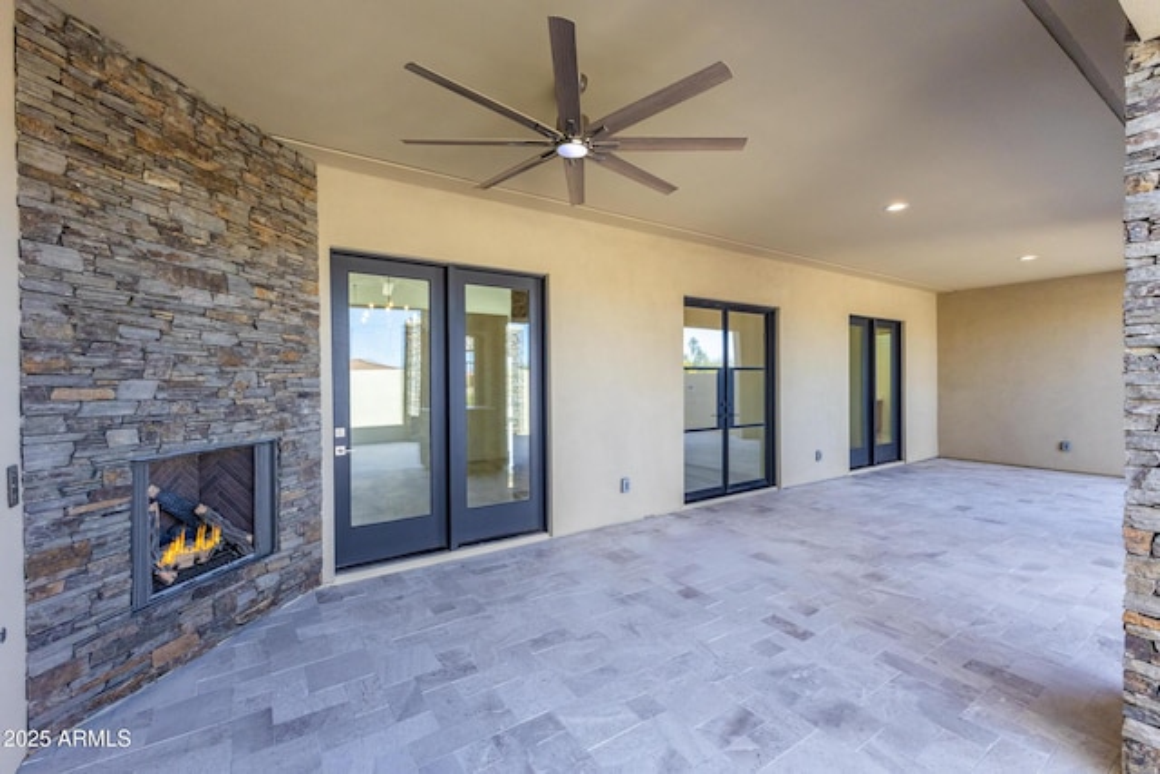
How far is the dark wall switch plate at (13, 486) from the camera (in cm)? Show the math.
Edges: (13, 464), (14, 507)
Real span ≈ 16.6 cm
Apparent span = √((14 − 13)² + (507 − 464)²) = 43 px
Focal length ≈ 510 px
Depth = focal length × real span / apparent span = 510 × 16.6 / 43 = 196.9 cm
